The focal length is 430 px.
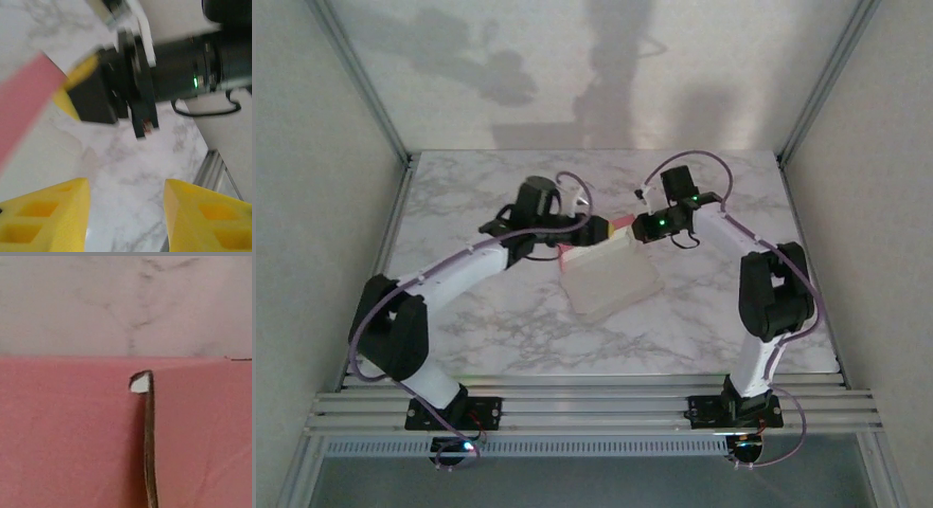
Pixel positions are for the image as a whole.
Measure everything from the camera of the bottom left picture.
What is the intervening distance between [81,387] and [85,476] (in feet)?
0.043

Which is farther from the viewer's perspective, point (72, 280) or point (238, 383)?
point (72, 280)

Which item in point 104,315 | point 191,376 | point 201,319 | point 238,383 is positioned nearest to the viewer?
point 191,376

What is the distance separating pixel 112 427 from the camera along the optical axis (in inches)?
2.49

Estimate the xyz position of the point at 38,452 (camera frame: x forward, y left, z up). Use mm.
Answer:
(68, 13, -11)

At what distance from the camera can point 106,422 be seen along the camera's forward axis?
0.064m

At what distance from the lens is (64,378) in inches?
2.63

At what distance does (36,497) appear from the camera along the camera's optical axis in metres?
0.068

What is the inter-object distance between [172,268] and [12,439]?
155mm

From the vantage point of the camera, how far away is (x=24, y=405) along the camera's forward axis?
7.0 centimetres

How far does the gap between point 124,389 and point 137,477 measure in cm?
1.5

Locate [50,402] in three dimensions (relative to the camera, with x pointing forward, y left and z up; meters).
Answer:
(0.068, 0.011, -0.003)

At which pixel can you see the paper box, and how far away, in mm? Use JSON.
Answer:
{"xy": [17, 450], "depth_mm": 70}

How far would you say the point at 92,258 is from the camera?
0.226 meters

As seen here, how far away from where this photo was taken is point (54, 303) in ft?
0.768

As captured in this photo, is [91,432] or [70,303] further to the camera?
[70,303]

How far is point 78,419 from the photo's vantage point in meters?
0.065
